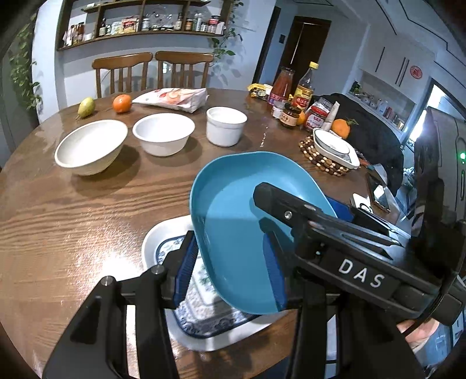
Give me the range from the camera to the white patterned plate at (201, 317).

14 cm

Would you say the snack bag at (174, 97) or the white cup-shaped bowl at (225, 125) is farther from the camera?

The snack bag

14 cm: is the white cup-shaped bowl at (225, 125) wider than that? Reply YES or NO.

NO

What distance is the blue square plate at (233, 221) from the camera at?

14 cm

